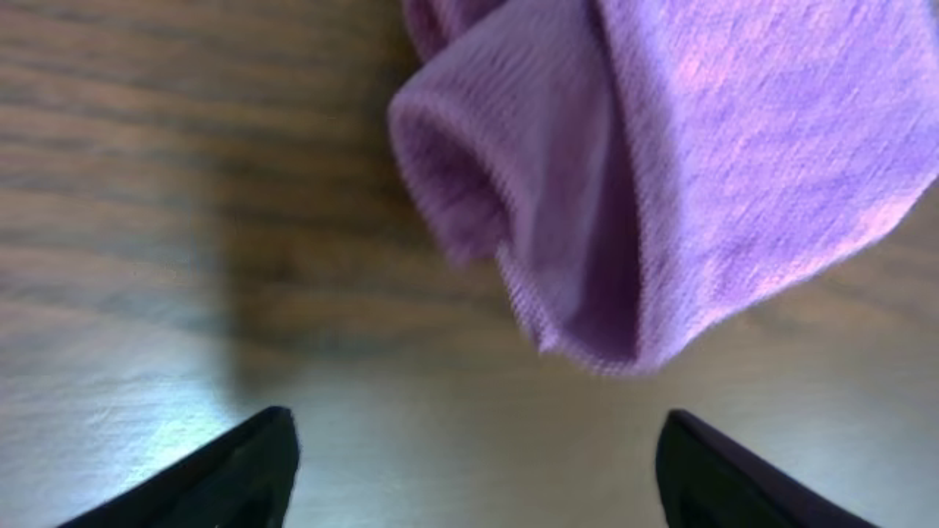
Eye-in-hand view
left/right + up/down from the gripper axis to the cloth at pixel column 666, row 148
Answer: right: 4.5 centimetres / up: 4.8 centimetres
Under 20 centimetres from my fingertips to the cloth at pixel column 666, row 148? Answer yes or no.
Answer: yes
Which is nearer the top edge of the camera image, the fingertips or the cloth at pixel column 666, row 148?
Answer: the cloth at pixel column 666, row 148
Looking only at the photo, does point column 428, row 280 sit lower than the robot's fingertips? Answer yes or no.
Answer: no
